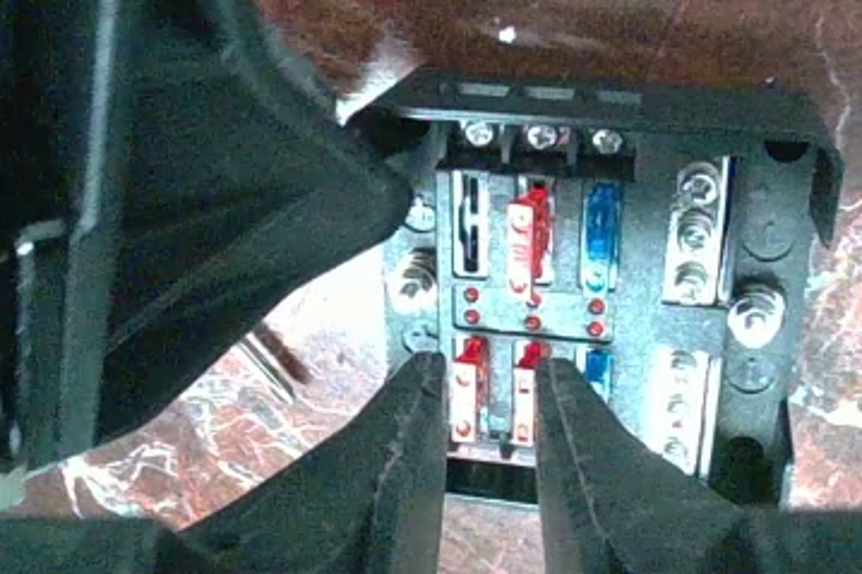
* **TCP lateral offset to the blue fuse at <599, 238> (centimetres):** right by 2.5
* **fingertip distance (the red fuse at <529, 214>) (centimetres):** 3.9
* **camera range to the blue fuse at <599, 238> (centimetres):** 17.6
